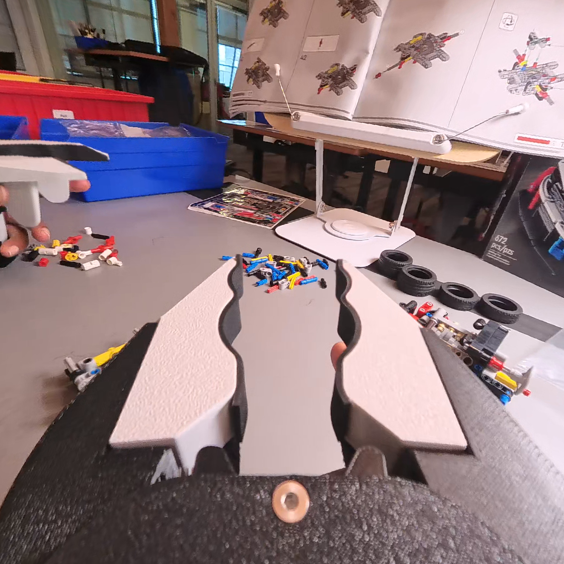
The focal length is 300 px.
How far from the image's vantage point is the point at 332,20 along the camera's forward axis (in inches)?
15.86

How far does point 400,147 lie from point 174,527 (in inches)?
16.94

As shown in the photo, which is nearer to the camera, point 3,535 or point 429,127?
point 3,535

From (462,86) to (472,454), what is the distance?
1.380 feet

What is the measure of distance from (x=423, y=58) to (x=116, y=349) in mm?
442

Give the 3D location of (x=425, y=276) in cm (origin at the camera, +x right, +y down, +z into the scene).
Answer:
(18.3, -0.6, 37.7)

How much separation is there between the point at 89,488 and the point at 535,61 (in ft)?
1.63

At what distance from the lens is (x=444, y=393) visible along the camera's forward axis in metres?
0.07

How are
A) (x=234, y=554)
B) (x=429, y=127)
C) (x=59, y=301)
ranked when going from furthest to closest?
(x=429, y=127) > (x=59, y=301) > (x=234, y=554)

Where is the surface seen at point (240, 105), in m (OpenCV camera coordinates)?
(-0.064, -0.284, 0.501)

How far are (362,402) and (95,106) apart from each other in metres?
0.95

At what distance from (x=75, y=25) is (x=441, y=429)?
15.493 feet

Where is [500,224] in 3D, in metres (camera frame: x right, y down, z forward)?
(0.328, -0.084, 0.443)

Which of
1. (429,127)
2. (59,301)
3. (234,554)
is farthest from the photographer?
(429,127)

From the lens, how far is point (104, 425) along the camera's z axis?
0.215 feet

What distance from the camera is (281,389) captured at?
231 mm

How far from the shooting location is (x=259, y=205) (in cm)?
60.4

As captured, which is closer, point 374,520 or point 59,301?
point 374,520

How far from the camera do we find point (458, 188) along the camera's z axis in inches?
62.71

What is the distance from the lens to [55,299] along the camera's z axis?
0.990ft

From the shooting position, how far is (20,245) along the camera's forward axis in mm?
313

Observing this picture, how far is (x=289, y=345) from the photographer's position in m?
0.27
